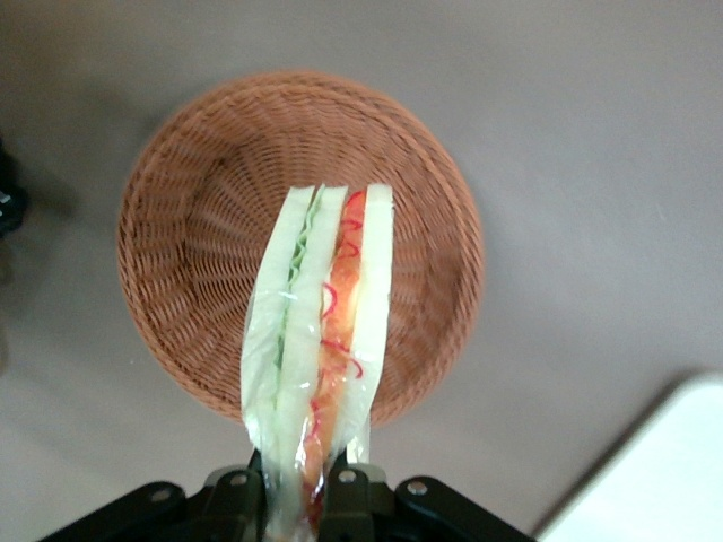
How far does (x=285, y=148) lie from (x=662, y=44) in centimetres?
29.8

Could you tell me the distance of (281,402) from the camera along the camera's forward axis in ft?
0.428

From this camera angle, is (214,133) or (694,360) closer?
(214,133)

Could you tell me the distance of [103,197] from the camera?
1.309 ft

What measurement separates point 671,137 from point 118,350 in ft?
1.742

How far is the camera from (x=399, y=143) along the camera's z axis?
31.8 cm

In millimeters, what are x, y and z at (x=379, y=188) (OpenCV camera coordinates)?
(6, -39, 192)

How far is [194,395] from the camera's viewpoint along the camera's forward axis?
1.250ft

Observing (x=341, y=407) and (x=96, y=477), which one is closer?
(x=341, y=407)

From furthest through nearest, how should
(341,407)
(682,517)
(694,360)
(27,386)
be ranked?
(27,386)
(682,517)
(694,360)
(341,407)

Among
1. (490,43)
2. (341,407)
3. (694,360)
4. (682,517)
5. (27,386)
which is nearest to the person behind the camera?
(341,407)

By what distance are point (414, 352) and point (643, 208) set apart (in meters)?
0.223

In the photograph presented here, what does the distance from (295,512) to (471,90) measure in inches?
12.94

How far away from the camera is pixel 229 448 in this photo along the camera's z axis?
454mm

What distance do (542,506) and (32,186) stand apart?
580 mm

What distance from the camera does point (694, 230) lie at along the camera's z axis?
1.173ft

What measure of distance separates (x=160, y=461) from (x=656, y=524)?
50.5 cm

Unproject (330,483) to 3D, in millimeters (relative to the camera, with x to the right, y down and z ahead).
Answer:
(-9, 53, 113)

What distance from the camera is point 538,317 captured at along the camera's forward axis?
38.8cm

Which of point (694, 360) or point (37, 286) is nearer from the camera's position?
point (694, 360)

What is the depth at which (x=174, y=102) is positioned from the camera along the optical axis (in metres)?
0.371

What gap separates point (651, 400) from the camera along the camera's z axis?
15.64 inches

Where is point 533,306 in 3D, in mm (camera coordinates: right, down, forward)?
(149, 26, 386)
